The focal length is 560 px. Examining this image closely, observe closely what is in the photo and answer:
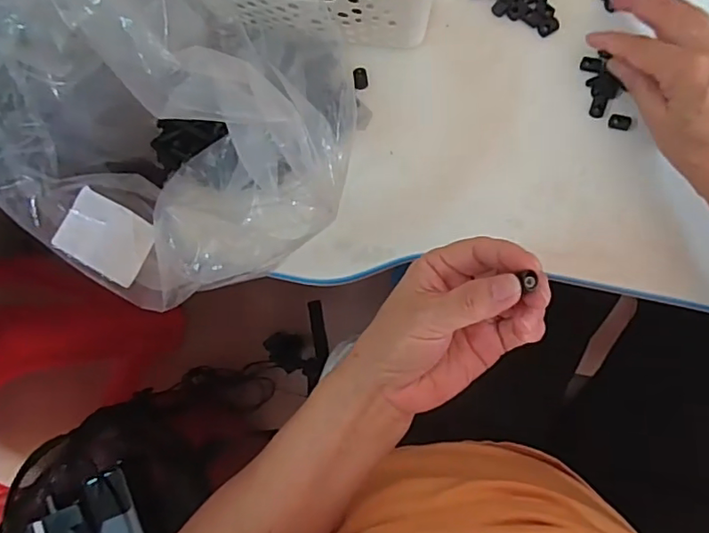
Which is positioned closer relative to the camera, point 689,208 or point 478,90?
point 689,208

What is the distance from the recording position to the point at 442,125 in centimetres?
42.8

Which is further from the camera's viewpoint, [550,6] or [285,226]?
[550,6]

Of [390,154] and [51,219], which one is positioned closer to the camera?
[51,219]

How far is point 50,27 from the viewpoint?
0.28 meters

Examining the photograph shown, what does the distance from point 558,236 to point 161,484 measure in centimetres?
60.5

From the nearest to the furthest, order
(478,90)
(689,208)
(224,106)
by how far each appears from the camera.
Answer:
(224,106) → (689,208) → (478,90)

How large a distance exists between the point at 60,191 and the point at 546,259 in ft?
1.12

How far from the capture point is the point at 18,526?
781 mm

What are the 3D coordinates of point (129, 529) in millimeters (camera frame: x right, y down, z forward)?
(-274, 321, 701)

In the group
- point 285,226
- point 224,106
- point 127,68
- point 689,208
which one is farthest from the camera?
point 689,208

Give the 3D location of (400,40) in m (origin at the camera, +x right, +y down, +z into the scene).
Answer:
(0.037, -0.178, 0.430)

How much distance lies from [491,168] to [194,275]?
0.773ft

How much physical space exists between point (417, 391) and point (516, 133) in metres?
0.22

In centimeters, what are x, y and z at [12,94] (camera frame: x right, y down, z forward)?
(-20.4, -10.3, 33.8)

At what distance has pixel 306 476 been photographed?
340 mm

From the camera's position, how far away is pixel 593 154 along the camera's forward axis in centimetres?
40.9

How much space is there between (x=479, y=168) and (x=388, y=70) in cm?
10.6

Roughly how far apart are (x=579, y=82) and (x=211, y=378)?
810mm

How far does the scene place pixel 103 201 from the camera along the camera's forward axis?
38.5cm

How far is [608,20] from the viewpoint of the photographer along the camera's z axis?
1.360 ft

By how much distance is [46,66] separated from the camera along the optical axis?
31.5 cm

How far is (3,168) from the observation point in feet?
1.13
